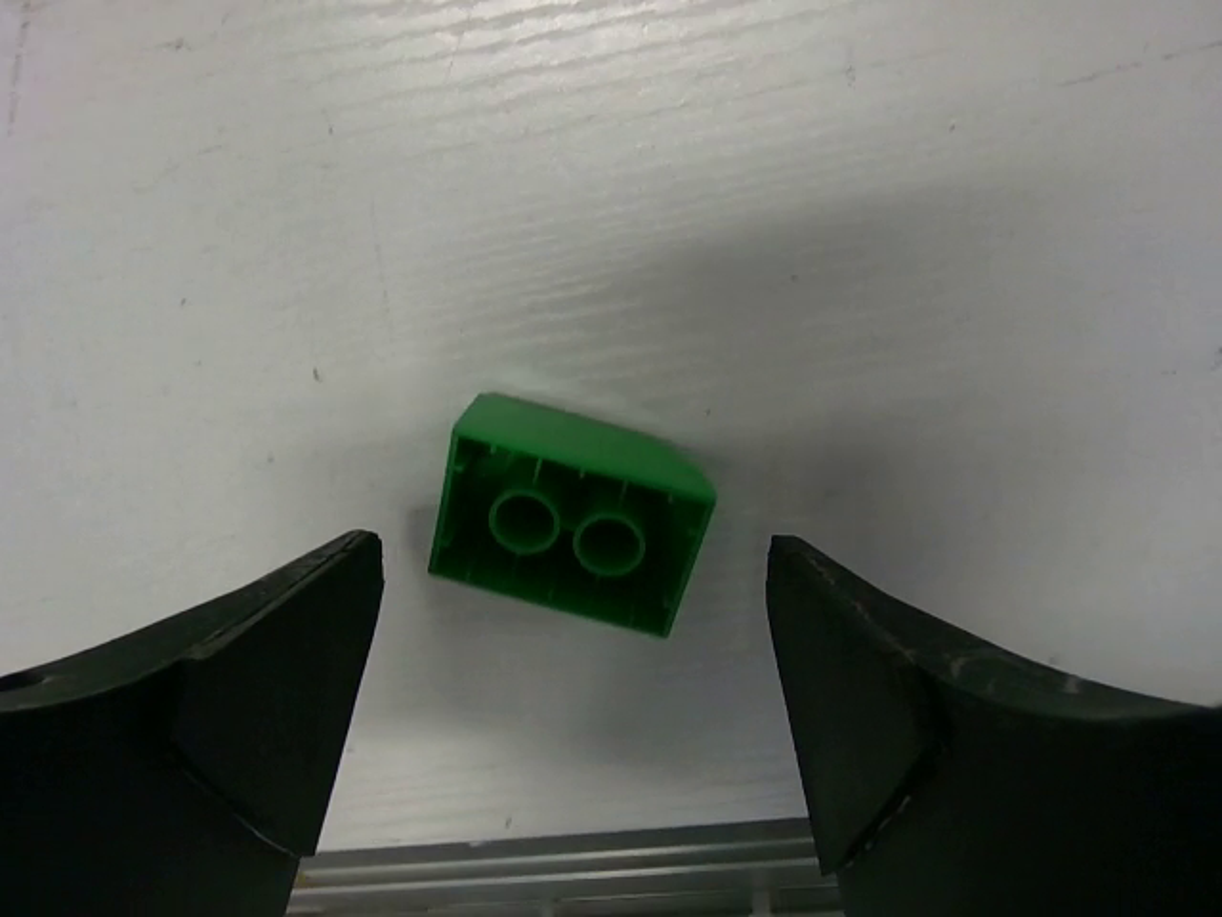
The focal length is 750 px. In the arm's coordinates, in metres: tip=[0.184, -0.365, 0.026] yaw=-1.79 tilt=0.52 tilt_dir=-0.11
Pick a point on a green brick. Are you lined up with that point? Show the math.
Green brick: at (575, 514)
Going straight down, the gripper lands at: (569, 550)
Gap right in the picture ~ 0.003 m
Gap up in the picture ~ 0.011 m
Picture right, in the arm's axes = (cos(yaw), sin(yaw)) = (cos(-1.79), sin(-1.79)) = (-0.217, -0.976)
Picture up, in the arm's axes = (-sin(yaw), cos(yaw)) = (0.976, -0.217)
Move = gap right * picture right + gap up * picture up = 0.003 * (-0.217, -0.976) + 0.011 * (0.976, -0.217) = (0.010, -0.005) m
Target = tip + move = (0.184, -0.365) + (0.010, -0.005) = (0.194, -0.370) m
Length of the move = sqrt(0.010**2 + (-0.005)**2) = 0.011 m
Lined up (within 0.02 m)? 0.011 < 0.02, so yes
